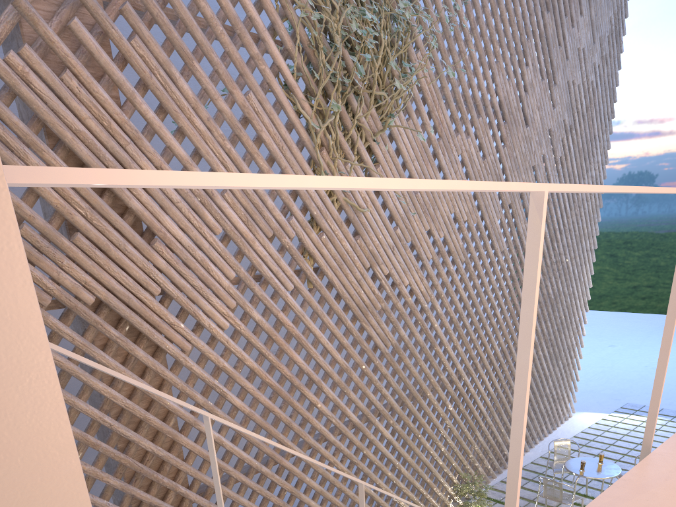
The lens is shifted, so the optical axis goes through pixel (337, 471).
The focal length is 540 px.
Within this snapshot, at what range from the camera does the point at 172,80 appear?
162 cm

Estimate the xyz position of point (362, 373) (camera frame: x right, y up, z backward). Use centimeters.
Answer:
(13, 50, -275)

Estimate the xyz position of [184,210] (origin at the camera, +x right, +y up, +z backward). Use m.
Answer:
(-0.49, 0.83, -1.73)

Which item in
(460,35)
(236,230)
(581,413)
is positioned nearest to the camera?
(236,230)

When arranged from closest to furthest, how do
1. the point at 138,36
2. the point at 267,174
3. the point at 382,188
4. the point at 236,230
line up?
the point at 267,174, the point at 382,188, the point at 138,36, the point at 236,230

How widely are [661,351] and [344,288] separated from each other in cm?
160

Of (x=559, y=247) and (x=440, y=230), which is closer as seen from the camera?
(x=440, y=230)

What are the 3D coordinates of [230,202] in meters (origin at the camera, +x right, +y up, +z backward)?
(-0.37, 0.92, -1.86)

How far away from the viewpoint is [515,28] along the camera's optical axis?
9.92ft

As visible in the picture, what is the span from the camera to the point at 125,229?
1596mm

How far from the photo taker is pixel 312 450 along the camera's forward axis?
2.60 meters

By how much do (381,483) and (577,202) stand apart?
3065mm

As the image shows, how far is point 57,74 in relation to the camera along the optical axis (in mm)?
1455

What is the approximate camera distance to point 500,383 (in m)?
4.09

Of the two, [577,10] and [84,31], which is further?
[577,10]

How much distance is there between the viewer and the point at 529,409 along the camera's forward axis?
4.55 metres

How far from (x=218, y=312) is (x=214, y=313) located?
0.14 feet

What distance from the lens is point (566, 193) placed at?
4.19m

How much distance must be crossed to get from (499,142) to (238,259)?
209cm

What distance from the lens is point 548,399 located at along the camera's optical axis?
4896 millimetres

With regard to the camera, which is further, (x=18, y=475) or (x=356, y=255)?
(x=356, y=255)

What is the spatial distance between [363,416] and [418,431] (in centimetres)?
50

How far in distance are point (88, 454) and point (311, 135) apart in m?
2.14
